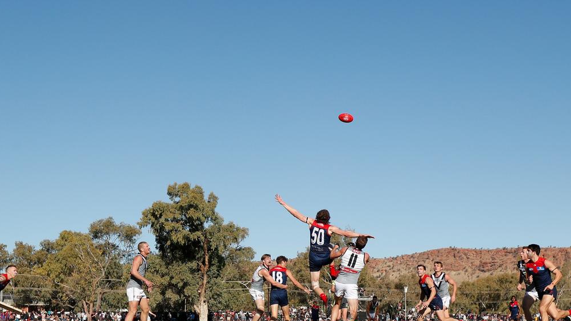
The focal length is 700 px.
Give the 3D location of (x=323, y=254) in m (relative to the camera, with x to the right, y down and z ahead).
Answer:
(0.94, 2.31, 17.22)

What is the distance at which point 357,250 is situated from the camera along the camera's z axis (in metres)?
16.9

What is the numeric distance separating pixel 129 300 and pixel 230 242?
163 ft

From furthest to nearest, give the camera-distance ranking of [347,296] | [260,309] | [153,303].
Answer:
[153,303], [260,309], [347,296]

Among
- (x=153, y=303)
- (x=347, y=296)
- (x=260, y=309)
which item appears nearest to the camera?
(x=347, y=296)

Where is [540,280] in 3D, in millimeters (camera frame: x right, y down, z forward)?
(6612, 3113, 17996)

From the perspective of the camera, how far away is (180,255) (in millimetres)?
67686

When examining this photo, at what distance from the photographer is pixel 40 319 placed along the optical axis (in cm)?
7010

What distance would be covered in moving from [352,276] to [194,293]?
50.4 meters

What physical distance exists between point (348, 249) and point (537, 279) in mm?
5259

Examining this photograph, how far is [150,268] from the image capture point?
66230 millimetres

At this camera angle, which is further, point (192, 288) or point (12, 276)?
point (192, 288)

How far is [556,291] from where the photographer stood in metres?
19.5

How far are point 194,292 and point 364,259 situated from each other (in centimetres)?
5058

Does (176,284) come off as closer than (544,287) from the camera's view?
No

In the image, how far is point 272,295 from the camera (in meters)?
19.2

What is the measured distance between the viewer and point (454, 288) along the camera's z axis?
22458 millimetres

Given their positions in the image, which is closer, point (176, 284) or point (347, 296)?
point (347, 296)

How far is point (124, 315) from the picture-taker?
236 ft

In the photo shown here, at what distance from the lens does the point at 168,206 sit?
6760 centimetres

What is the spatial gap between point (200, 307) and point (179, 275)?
3739 mm

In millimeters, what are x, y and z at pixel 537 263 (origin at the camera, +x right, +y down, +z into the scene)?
(6535, 2689, 18030)

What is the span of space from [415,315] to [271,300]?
5780cm
